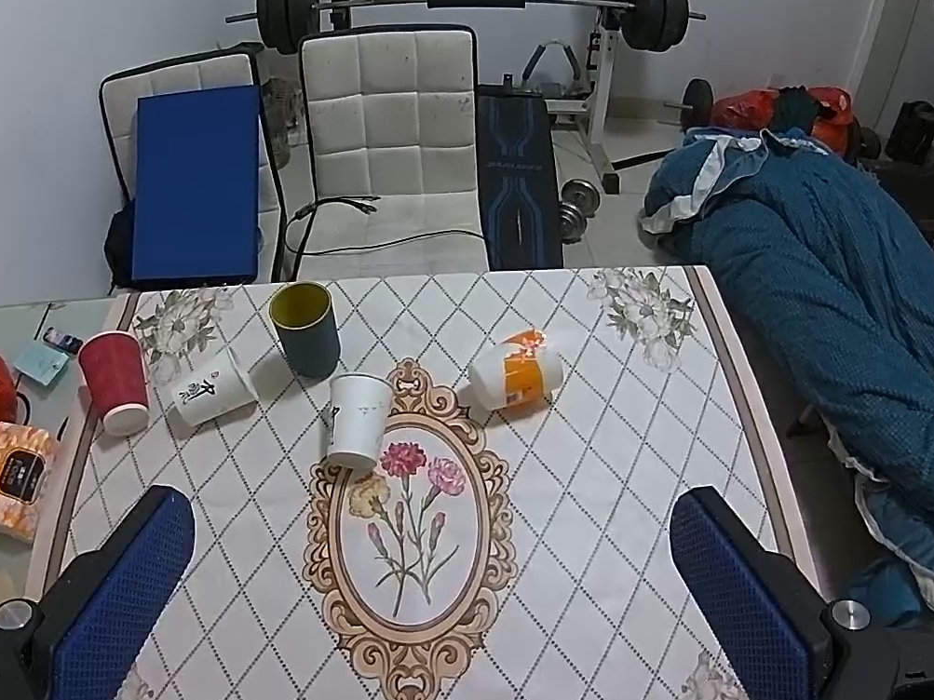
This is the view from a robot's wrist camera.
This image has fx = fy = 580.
1. In this photo, which way should my eyes move to go from the red cup at (112, 363) to the dark cup at (304, 317), left or right?
right
2. Moving leftward in the image from the red cup at (112, 363), is the gripper heading toward or away from the dark cup at (304, 317)?
away from
